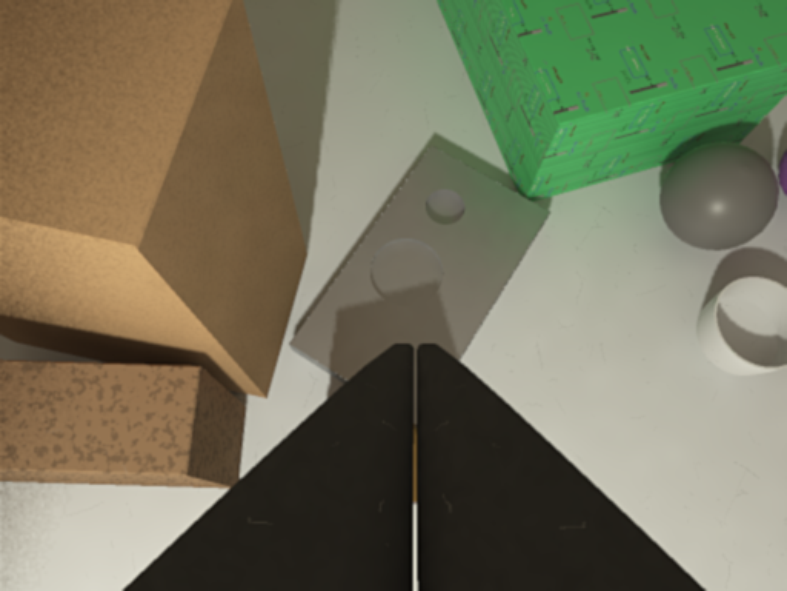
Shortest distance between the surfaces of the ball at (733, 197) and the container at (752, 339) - 20mm
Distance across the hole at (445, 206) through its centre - 25mm
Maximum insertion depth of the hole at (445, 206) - 9mm
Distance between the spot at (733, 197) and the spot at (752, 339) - 96mm
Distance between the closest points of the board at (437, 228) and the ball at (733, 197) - 68mm
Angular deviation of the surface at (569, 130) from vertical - 1°
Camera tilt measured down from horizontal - 71°
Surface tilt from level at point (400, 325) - 0°
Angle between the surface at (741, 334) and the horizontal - 0°
